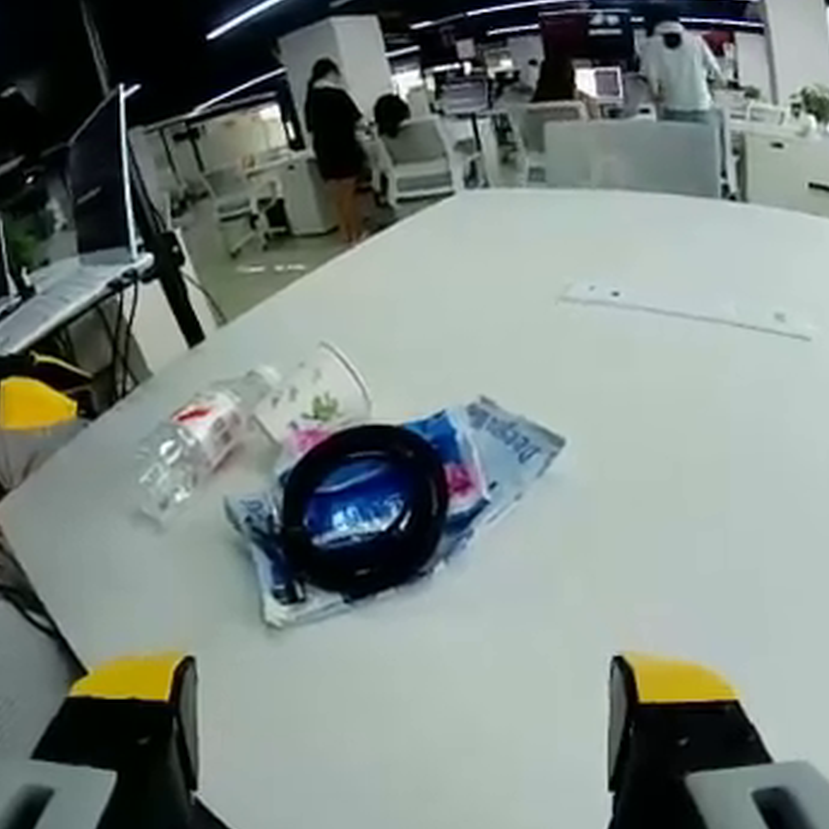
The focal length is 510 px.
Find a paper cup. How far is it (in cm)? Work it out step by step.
Pixel: (325, 390)
Opposite edges: (281, 443), (354, 370)
Size in the image = √((354 − 281)² + (443 − 370)²) = 103 px
Actual size ≈ 7.9 cm
Distance = focal length × actual size ÷ size in the image = 510 × 7.9 ÷ 103 = 39.1 cm
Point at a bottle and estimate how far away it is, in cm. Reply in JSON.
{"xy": [198, 438], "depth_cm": 39.1}
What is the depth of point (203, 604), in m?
0.30
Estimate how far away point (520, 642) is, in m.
0.24
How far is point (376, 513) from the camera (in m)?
0.31
